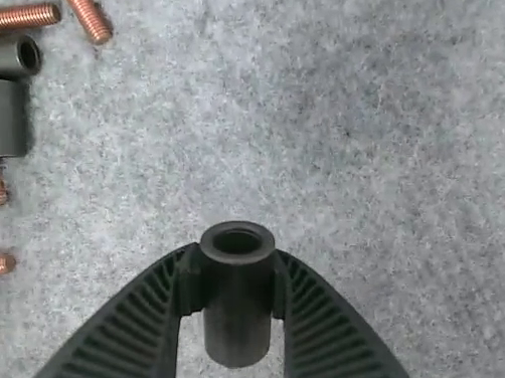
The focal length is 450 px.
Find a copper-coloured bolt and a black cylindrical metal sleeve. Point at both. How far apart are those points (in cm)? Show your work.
Copper-coloured bolt: pixel (98, 32), depth ≈ 20.2 cm
Black cylindrical metal sleeve: pixel (231, 304), depth ≈ 11.8 cm
Difference in the image plane ≈ 11.8 cm
Depth difference = 20.2 - 11.8 = 8.4 cm
Straight-line distance = sqrt(difference in the image plane^2 + depth difference^2) = sqrt(11.8^2 + 8.4^2) = 14.5 cm
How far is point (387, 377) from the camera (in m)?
0.08
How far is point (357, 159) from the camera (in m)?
0.20
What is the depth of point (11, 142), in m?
0.20
